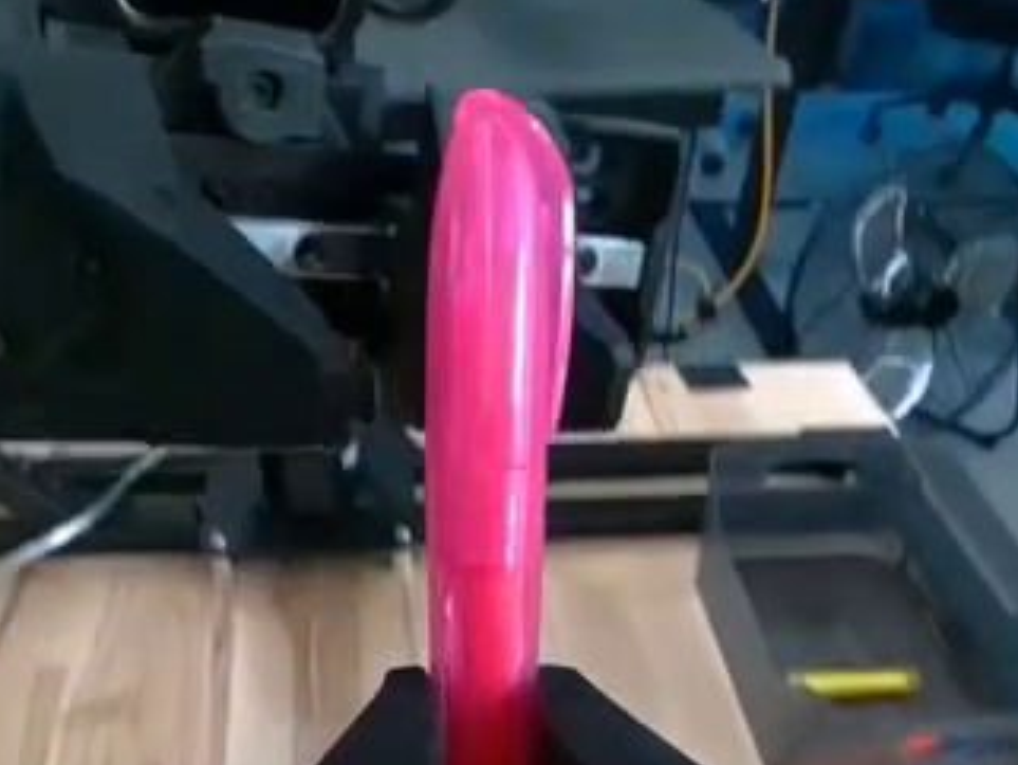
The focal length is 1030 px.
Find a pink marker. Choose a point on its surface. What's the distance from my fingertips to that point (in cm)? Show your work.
Where the fingertips would meet: pixel (492, 705), depth ≈ 10.9 cm
Pink marker: pixel (505, 236), depth ≈ 9.1 cm
Forward = object depth − fingertip depth = 9.1 − 10.9 = -1.8 cm
Right of the fingertips ≈ -0.1 cm
Down from the fingertips ≈ -4.5 cm
Straight-line distance = √(forward² + right² + down²) = √((-1.8)² + (-0.1)² + (-4.5)²) = 4.8 cm
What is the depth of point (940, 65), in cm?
324.6
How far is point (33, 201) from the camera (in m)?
0.146
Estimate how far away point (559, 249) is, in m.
0.094
